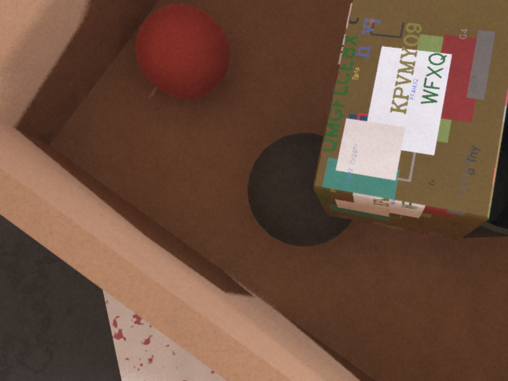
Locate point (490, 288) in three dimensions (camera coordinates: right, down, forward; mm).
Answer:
(162, 67, 384)

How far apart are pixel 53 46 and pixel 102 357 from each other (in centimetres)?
20.8

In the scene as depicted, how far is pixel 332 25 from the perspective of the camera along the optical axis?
402 mm

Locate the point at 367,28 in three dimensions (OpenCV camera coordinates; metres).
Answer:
(0.047, -0.068, 0.235)

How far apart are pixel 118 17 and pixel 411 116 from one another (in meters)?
0.222

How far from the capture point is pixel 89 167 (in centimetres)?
39.2

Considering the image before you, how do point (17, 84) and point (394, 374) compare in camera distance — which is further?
point (394, 374)

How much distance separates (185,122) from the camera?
15.54 inches

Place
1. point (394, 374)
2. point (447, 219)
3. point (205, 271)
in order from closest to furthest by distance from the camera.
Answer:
1. point (447, 219)
2. point (205, 271)
3. point (394, 374)

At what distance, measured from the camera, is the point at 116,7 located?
35.3 centimetres

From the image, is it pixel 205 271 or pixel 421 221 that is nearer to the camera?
pixel 421 221

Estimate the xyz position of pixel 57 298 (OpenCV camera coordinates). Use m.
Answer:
(-0.136, 0.074, 0.389)

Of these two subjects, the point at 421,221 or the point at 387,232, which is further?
the point at 387,232

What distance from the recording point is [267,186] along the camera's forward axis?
32.9 centimetres

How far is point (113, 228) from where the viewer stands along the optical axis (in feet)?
0.700

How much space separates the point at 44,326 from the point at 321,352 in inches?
7.77

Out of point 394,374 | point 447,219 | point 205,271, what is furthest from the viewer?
point 394,374

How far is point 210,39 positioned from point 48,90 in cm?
10.4

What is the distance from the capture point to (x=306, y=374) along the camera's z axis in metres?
0.198

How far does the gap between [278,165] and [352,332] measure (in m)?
0.134

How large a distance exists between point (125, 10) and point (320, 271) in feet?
0.713

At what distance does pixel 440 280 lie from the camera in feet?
1.262

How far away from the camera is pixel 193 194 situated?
15.35 inches
